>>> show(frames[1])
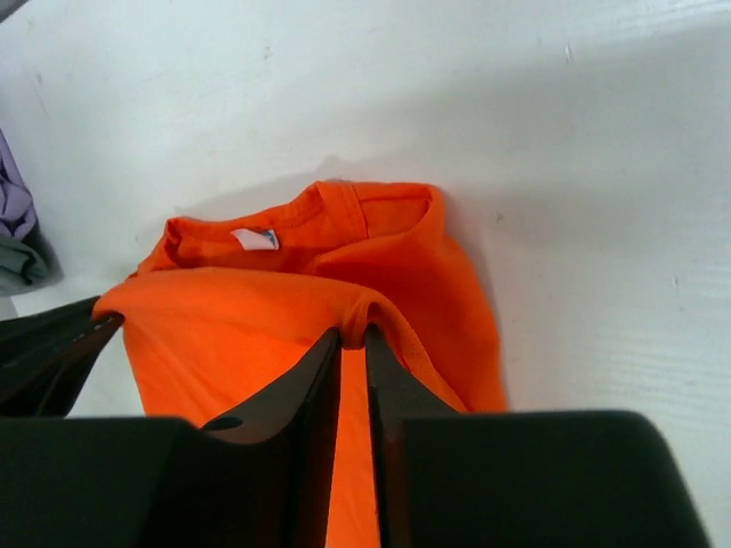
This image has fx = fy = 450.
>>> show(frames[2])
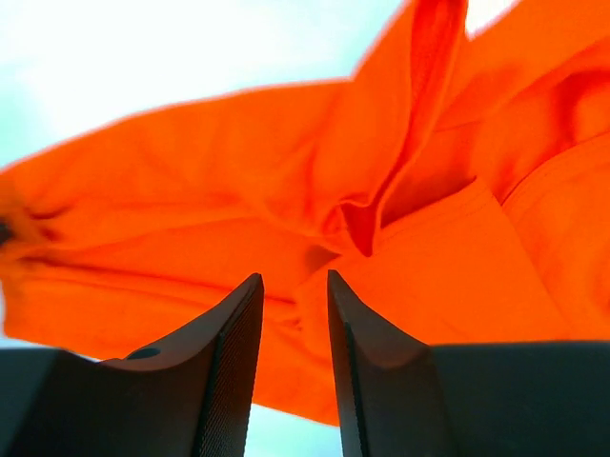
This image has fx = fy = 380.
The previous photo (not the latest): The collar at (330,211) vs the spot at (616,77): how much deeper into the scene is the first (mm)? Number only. 72
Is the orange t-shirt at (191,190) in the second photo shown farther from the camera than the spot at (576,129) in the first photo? Yes
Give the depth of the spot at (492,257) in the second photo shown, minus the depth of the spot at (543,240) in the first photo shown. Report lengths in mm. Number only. 41
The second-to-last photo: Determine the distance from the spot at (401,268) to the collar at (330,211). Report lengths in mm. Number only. 46
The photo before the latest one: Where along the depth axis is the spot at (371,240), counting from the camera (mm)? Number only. 193
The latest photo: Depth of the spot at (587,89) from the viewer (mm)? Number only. 170
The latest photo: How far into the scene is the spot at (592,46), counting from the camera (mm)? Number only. 160
